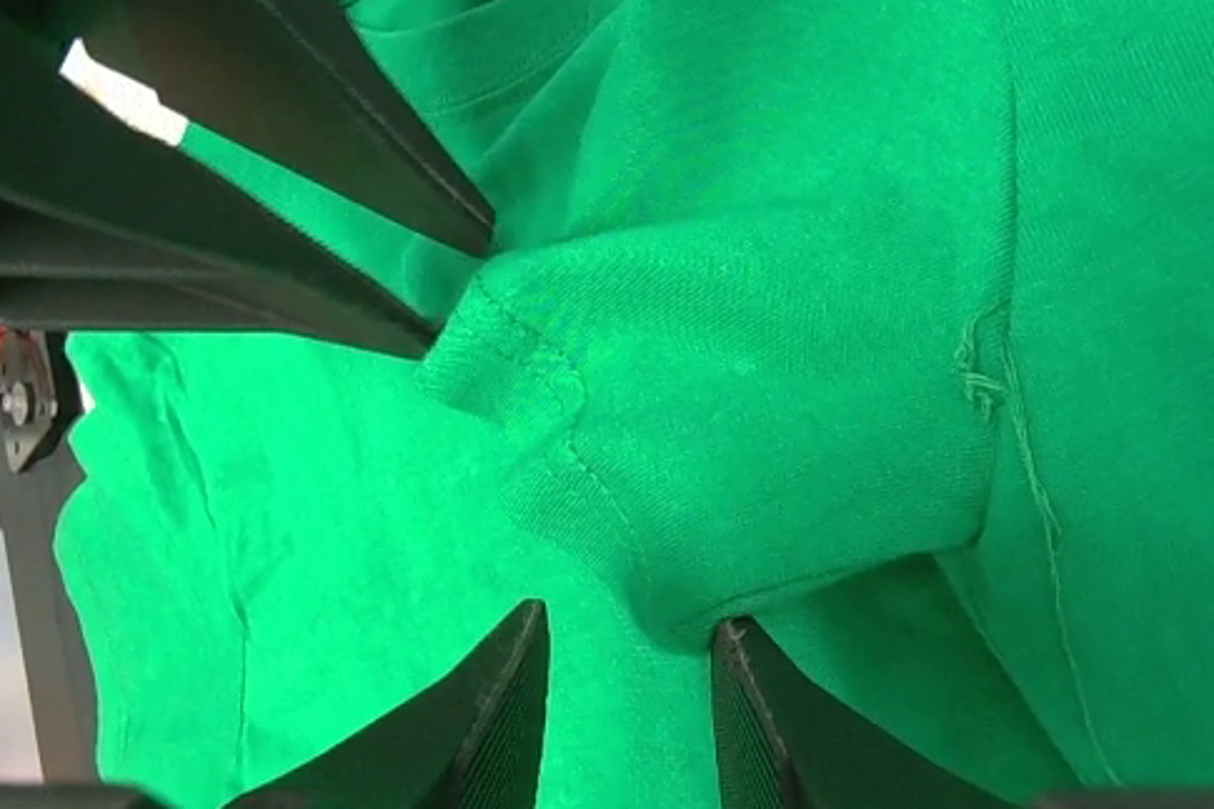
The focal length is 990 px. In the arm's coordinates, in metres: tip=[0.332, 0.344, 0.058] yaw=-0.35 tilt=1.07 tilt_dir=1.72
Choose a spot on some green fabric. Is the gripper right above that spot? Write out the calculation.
Green fabric: pixel (949, 314)
Where the gripper would land: (655, 617)
Offset right in the image ≈ 0.041 m
Offset up in the image ≈ 0.045 m
Image right, in the arm's axes = (cos(yaw), sin(yaw)) = (cos(-0.35), sin(-0.35)) = (0.939, -0.343)
Image up, in the arm's axes = (-sin(yaw), cos(yaw)) = (0.343, 0.939)
Move = offset right × image right + offset up × image up = 0.041 × (0.939, -0.343) + 0.045 × (0.343, 0.939) = (0.054, 0.028) m
Target = tip + move = (0.332, 0.344) + (0.054, 0.028) = (0.386, 0.372) m
Distance to move = √(0.054² + 0.028²) = 0.061 m
Lined up (within 0.02 m)? 0.061 ≥ 0.02, so no
